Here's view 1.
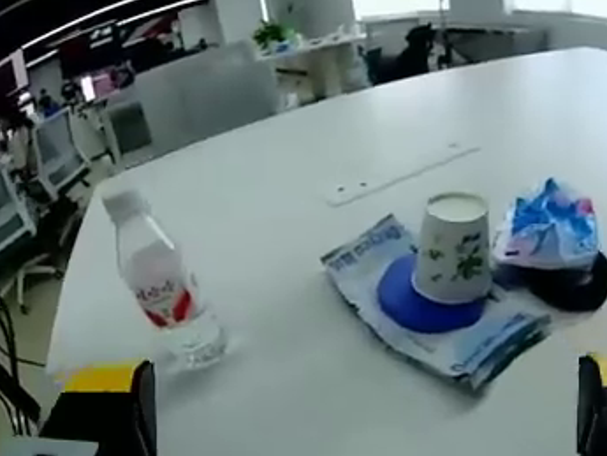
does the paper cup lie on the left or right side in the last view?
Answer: Right.
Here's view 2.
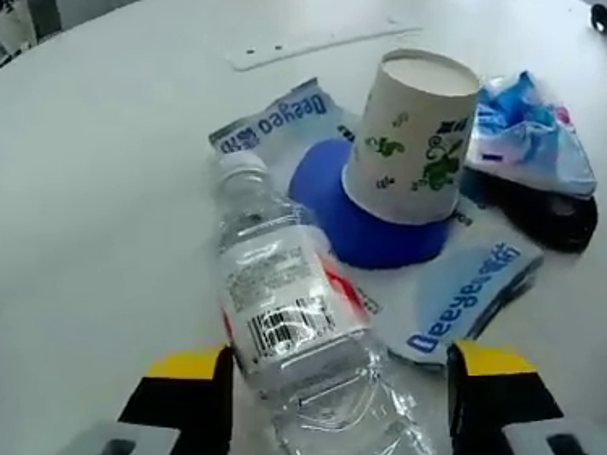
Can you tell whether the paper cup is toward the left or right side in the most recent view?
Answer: Right.
